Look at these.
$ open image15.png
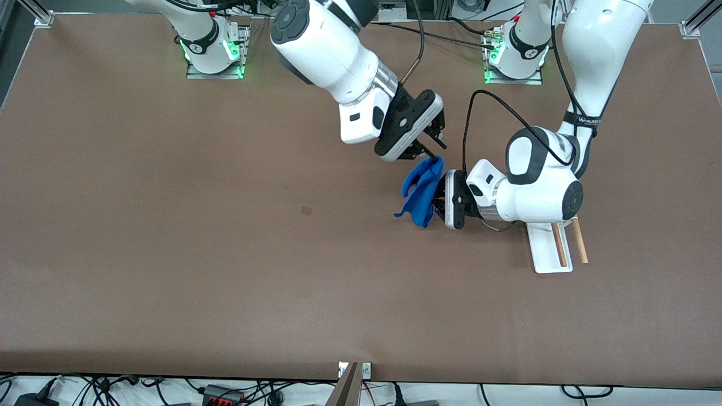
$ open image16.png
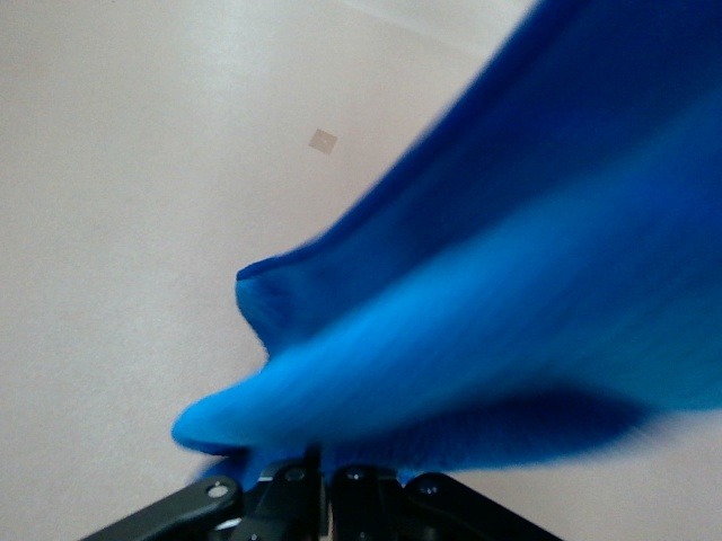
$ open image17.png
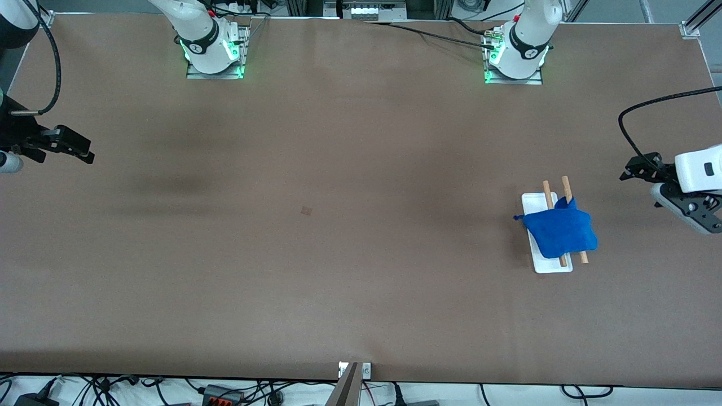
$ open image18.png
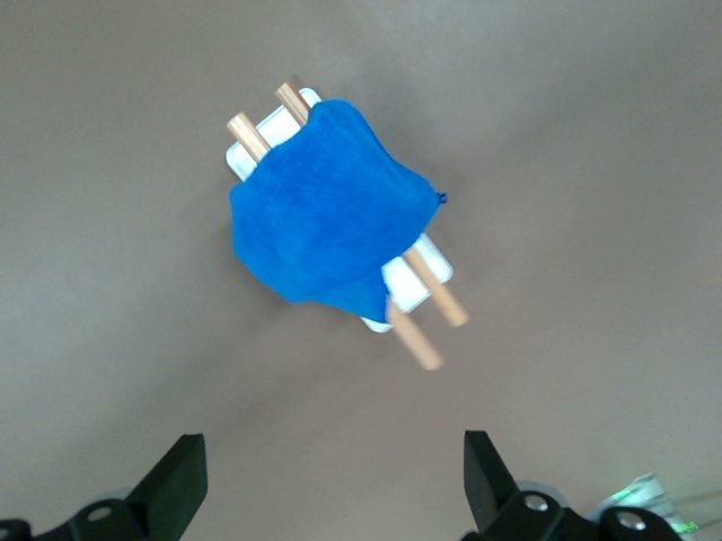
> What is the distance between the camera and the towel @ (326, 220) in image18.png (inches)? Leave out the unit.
11.4
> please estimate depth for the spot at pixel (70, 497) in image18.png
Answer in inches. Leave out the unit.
18.2
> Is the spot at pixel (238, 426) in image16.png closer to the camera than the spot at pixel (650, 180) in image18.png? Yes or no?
yes
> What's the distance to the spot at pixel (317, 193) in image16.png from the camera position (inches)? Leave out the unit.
17.1
